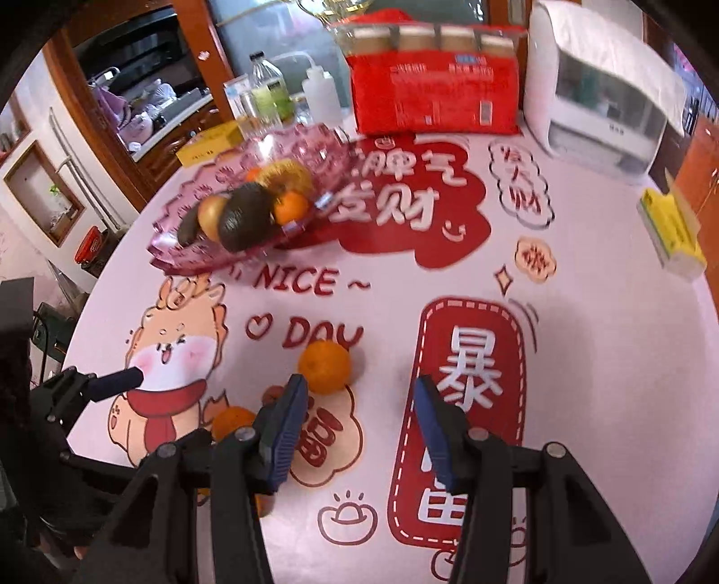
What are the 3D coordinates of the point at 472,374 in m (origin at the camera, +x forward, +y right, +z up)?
(0.200, 0.089, -0.052)

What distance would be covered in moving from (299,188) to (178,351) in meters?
0.230

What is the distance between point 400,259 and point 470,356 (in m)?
0.115

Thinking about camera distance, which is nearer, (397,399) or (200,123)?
(397,399)

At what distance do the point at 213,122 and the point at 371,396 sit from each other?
6.187ft

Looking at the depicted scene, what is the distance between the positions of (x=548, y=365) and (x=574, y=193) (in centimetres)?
27.6

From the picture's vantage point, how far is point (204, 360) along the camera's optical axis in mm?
245

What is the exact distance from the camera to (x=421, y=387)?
4.31 inches

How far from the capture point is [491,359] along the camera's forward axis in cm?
20.3

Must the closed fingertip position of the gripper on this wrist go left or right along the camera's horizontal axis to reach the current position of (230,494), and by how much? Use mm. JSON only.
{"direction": "left", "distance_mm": 34}

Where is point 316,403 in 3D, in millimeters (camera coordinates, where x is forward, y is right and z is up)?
(210, -36, -76)

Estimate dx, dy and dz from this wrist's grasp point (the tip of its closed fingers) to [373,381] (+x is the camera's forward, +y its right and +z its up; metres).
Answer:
(0.083, 0.009, -0.020)

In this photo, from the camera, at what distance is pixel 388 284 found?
25.3 centimetres

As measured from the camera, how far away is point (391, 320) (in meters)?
0.235

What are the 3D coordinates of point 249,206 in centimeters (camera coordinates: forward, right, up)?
(24.4, -11.0, 10.2)

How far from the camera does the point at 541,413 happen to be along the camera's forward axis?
173 mm

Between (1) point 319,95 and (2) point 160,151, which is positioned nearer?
(1) point 319,95

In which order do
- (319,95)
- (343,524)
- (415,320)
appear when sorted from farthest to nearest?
(319,95), (415,320), (343,524)

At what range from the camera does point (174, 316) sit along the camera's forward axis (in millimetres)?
282

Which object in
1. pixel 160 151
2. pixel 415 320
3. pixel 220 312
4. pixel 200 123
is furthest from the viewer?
pixel 200 123

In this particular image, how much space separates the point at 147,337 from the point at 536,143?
0.678m

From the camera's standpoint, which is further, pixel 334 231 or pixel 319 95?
pixel 319 95

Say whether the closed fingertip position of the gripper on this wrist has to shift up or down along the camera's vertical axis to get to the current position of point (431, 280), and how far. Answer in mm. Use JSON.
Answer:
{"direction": "up", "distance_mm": 63}

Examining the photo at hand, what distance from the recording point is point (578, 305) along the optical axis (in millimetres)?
208

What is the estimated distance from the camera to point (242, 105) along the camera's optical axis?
463 millimetres

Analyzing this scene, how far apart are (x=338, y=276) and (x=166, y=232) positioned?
23.6cm

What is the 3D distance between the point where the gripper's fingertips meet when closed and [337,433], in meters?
0.091
